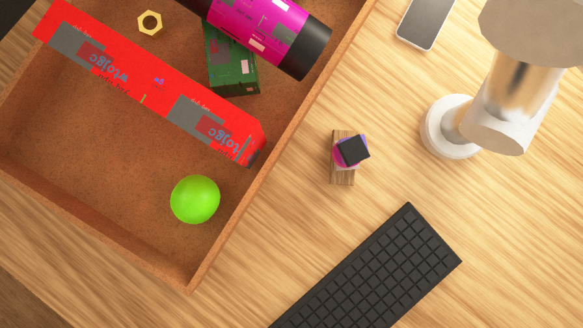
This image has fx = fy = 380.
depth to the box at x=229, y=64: 56.3cm
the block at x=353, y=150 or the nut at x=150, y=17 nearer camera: the block
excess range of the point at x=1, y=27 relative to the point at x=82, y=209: 39.4cm
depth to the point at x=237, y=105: 63.9cm
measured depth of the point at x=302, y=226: 63.3cm
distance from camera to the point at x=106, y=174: 63.2cm
